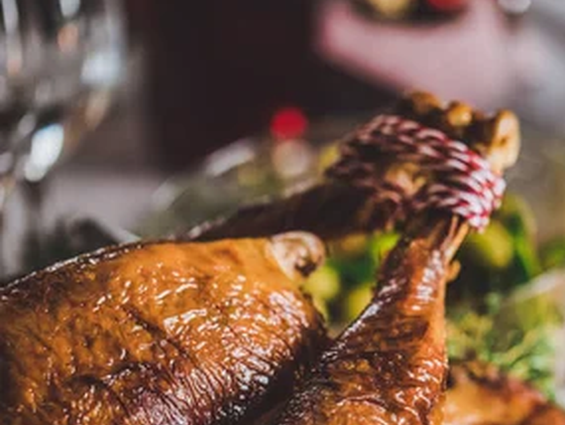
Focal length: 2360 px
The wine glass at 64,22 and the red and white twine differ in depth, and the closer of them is the red and white twine.
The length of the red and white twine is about 66 mm.
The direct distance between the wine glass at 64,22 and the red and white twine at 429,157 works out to 451 mm.
